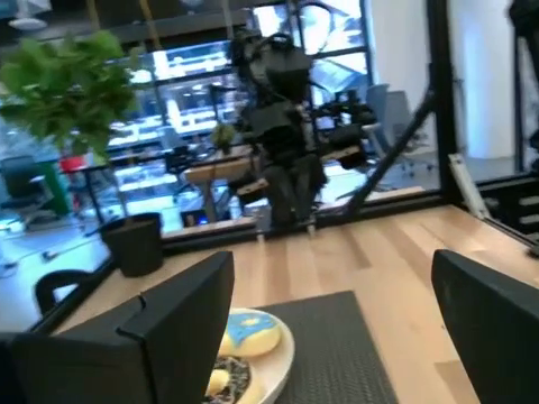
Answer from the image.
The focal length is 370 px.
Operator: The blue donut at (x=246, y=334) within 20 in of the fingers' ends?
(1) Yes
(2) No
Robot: 1
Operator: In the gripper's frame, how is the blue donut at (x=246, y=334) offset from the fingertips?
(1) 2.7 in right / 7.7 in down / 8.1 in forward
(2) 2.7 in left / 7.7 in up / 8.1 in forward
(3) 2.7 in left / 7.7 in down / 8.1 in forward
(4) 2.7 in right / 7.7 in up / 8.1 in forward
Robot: 3
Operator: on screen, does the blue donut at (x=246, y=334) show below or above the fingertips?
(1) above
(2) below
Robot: 2
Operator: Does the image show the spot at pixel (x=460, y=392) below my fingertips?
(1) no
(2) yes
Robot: 2
